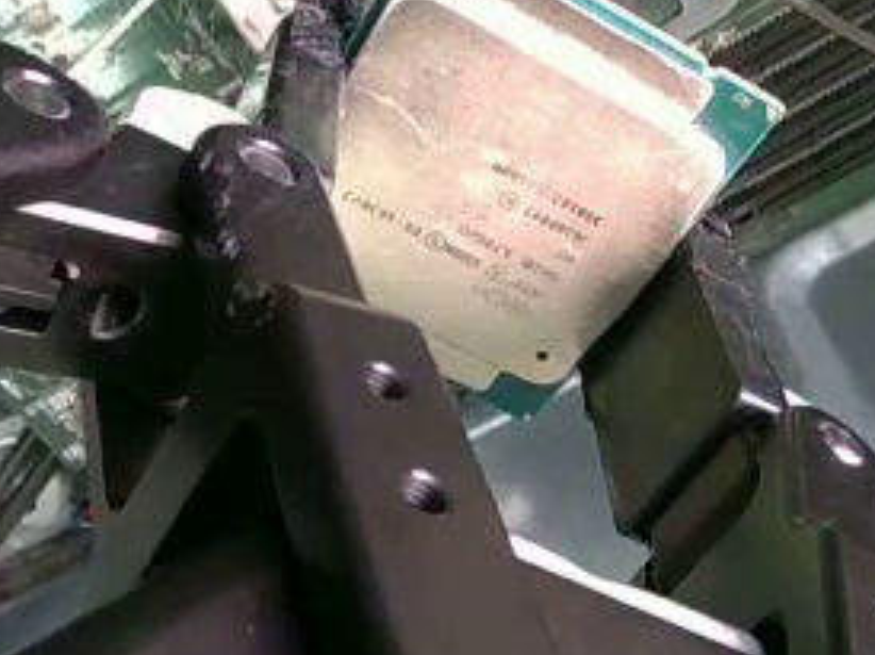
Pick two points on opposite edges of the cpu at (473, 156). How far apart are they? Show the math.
Real span ≈ 4.2 cm
Endpoints: (342, 79), (658, 265)
Apparent span = sqrt((658 - 342)^2 + (265 - 79)^2) = 367 px
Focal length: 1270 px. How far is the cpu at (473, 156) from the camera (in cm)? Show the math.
Depth = focal length * real span / apparent span = 1270 * 4.2 / 367 = 14.5 cm
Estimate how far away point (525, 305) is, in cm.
14.9
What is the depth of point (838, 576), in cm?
9.5
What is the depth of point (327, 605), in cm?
7.3
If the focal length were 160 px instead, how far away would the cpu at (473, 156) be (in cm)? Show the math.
Depth = focal length * real span / apparent span = 160 * 4.2 / 367 = 1.8 cm
